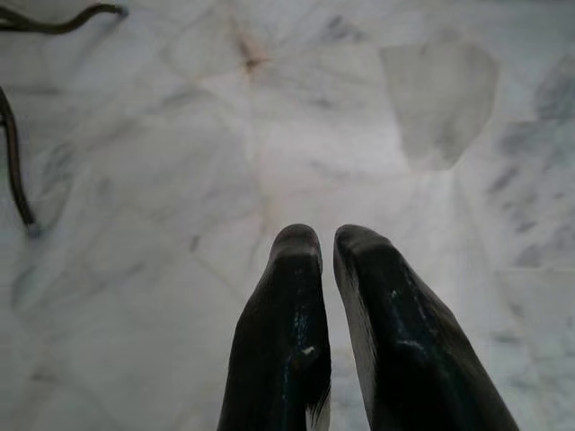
* **the spot at (367, 299) camera range:** 6 cm
* **the spot at (22, 289)-the spot at (299, 293) closer to camera:** The spot at (299, 293)
* **the spot at (540, 389) range from camera:** 61 cm
